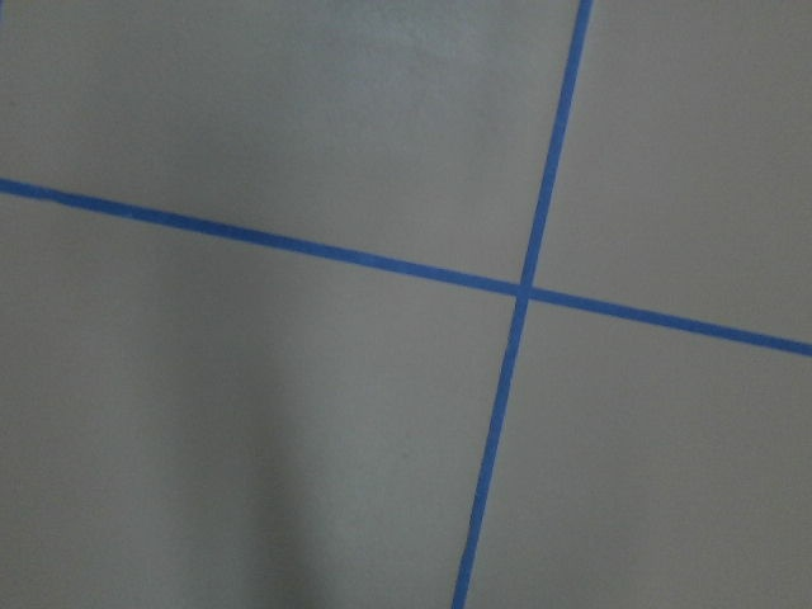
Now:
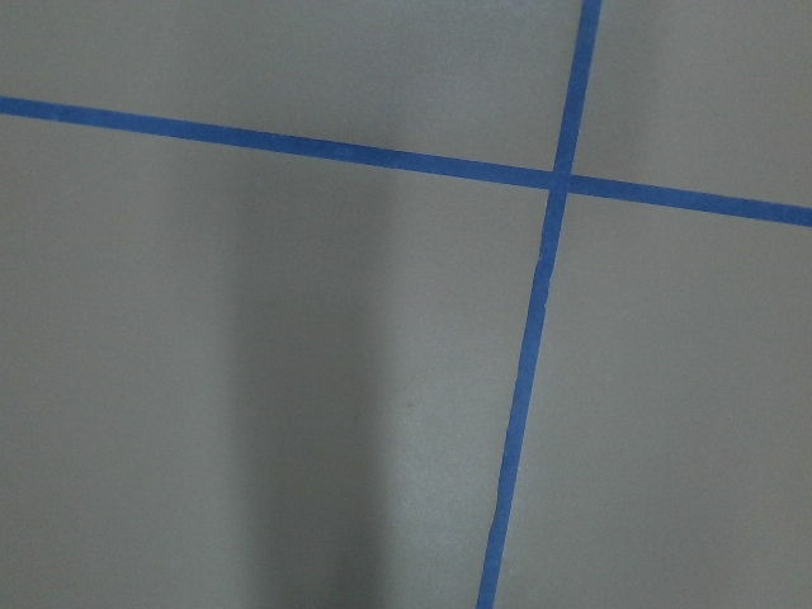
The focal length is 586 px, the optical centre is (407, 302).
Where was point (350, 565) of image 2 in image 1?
[343, 543]
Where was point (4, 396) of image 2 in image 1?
[35, 400]
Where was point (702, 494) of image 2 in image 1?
[624, 476]
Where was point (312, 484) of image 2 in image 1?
[313, 474]
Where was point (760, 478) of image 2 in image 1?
[667, 463]
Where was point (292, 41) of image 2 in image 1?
[310, 108]
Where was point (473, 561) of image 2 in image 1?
[446, 536]
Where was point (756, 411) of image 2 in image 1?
[664, 410]
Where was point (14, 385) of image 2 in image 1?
[45, 390]
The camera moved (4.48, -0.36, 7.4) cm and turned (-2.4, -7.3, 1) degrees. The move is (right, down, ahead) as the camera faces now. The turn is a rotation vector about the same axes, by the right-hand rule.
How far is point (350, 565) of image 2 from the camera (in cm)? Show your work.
Match in image 1: (343, 543)
Lens distortion: small
With the camera's turn undone = (343, 543) rotated by (2.4, 7.3, -1) degrees = (422, 514)
Parallax in x = 422 − 350 = 72 px
Pixels from centre = 422 − 407 = 15 px
Depth = (focal length × move right − pixels from centre × move ahead) ÷ parallax = (586 × 4.48 − 15 × 7.4) ÷ 72 = (2625.28 − 111) ÷ 72 = 2514.28 ÷ 72 = 34.9 cm
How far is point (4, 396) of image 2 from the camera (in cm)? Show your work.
Match in image 1: (35, 400)
Lens distortion: small
With the camera's turn undone = (35, 400) rotated by (2.4, 7.3, -1) degrees = (136, 375)
Parallax in x = 136 − 4 = 132 px
Pixels from centre = 136 − 407 = -271 px
Depth = (focal length × move right − pixels from centre × move ahead) ÷ parallax = (586 × 4.48 − (-271) × 7.4) ÷ 132 = (2625.28 − (-2005.4)) ÷ 132 = 4630.68 ÷ 132 = 35.1 cm
